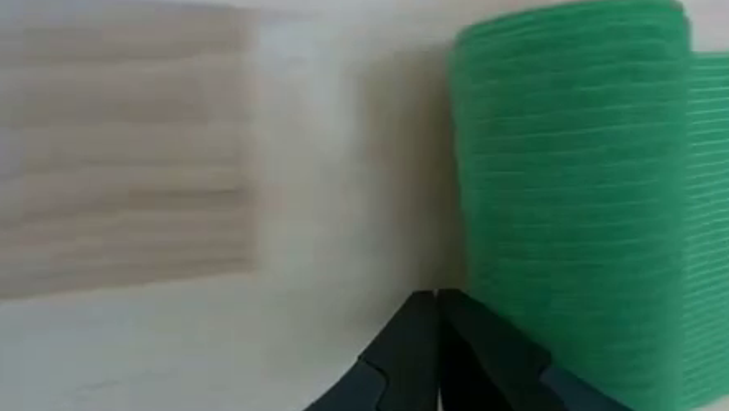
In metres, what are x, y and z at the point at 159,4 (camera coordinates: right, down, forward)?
(-0.032, -0.031, 0.083)

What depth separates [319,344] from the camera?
4.02 inches

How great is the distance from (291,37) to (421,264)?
0.167 feet

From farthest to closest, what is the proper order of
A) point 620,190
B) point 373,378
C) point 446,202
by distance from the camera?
point 446,202
point 620,190
point 373,378

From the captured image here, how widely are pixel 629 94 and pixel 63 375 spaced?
10.0cm

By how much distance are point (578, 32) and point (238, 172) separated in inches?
2.34

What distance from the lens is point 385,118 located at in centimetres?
10.2

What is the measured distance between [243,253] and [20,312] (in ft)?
0.113

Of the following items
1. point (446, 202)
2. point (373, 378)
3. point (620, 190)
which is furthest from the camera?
point (446, 202)

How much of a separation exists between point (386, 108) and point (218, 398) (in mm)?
62

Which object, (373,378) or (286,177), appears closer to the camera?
(373,378)

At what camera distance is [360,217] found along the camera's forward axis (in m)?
0.103

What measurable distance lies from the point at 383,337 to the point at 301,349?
0.087 feet

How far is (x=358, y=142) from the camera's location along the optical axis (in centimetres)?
10.0

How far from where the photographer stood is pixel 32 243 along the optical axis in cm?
8.0

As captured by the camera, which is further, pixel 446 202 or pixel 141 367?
pixel 446 202

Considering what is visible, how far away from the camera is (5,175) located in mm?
77

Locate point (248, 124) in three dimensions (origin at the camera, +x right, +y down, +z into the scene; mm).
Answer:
(-20, -14, 91)

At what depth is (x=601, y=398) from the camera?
0.061 metres

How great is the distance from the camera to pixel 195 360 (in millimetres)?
92

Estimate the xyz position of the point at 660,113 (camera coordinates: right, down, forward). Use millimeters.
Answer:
(48, -15, 86)

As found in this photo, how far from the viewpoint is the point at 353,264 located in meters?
0.103

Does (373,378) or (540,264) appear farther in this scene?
(540,264)
